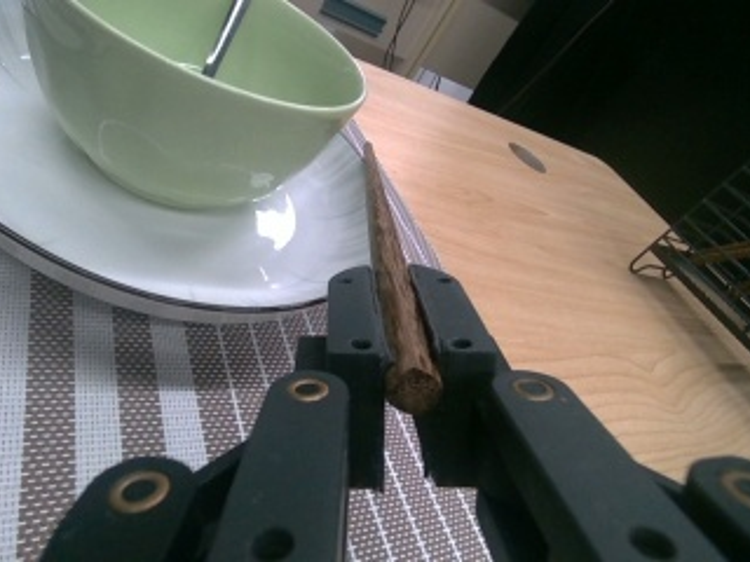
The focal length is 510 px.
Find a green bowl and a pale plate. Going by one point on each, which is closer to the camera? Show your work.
Green bowl: at (198, 139), depth ≈ 15.5 cm
Pale plate: at (221, 265), depth ≈ 19.0 cm
Compare the depths: 15.5 < 19.0
Closer to the camera: green bowl
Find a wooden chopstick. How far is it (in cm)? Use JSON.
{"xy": [411, 375], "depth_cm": 7.6}
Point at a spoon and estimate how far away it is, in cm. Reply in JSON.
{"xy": [221, 50], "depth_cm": 21.2}
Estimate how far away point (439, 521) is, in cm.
16.8
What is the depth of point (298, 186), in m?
0.244
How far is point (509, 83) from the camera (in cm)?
152.5
